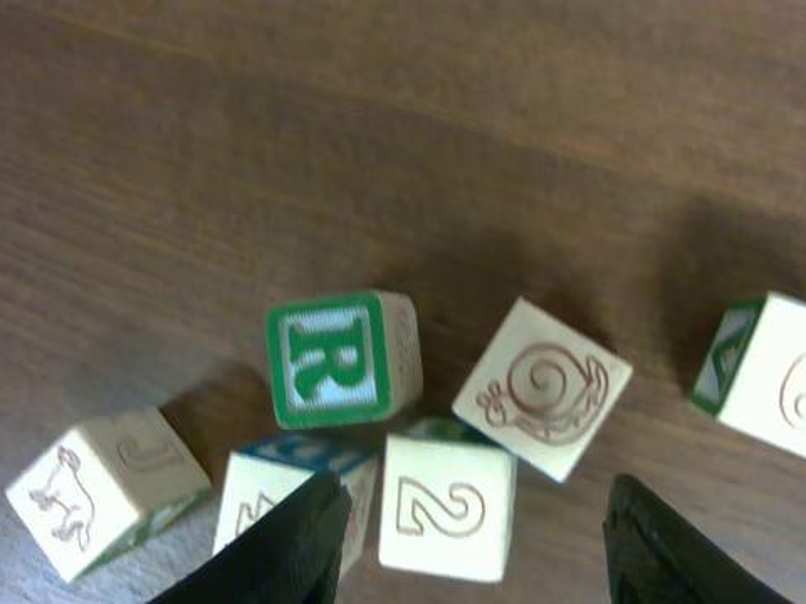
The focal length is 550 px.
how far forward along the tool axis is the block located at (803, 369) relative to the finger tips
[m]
0.027 meters
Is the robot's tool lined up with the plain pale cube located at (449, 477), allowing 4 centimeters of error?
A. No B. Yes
B. Yes
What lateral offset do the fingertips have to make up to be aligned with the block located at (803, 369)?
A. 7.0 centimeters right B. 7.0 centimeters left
A. 7.0 centimeters right
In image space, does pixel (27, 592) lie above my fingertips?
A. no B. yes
A. no
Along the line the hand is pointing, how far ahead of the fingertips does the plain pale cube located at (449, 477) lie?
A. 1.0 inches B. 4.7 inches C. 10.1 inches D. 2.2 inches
A. 1.0 inches
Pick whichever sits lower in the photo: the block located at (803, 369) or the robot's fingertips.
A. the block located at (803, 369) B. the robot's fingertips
B. the robot's fingertips
